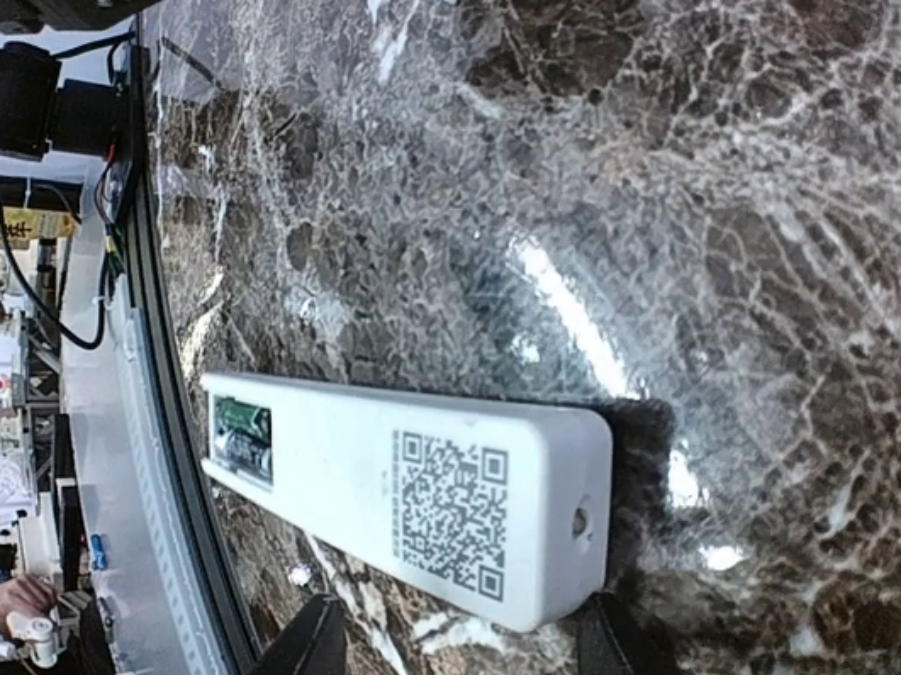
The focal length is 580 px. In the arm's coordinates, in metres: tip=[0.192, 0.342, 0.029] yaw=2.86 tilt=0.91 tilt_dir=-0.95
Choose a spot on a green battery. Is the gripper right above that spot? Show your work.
Green battery: pixel (243, 418)
Where the gripper would land: (532, 592)
Gap right in the picture ≈ -0.086 m
Gap up in the picture ≈ 0.030 m
Picture right, in the arm's axes = (cos(yaw), sin(yaw)) = (cos(2.86), sin(2.86)) = (-0.961, 0.278)
Picture up, in the arm's axes = (-sin(yaw), cos(yaw)) = (-0.278, -0.961)
Move = gap right × picture right + gap up × picture up = -0.086 × (-0.961, 0.278) + 0.030 × (-0.278, -0.961) = (0.074, -0.053) m
Goal = tip + move = (0.192, 0.342) + (0.074, -0.053) = (0.266, 0.289) m
Length of the move = √(0.074² + (-0.053)²) = 0.091 m
Lined up (within 0.02 m)? 0.091 ≥ 0.02, so no
